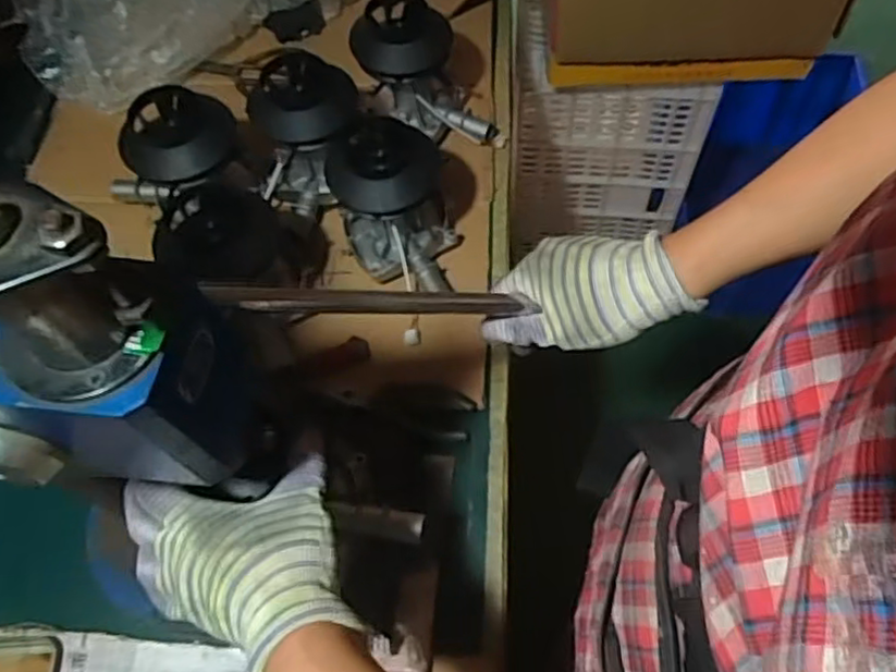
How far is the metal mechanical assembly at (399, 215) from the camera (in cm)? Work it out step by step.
Endpoints: (375, 115), (406, 288)
True size ≈ 17.4 cm
Size in pixels = √((406 − 375)² + (288 − 115)²) = 176 px
Focal length ≈ 690 px
Depth = focal length × true size / size in pixels = 690 × 17.4 / 176 = 68.2 cm
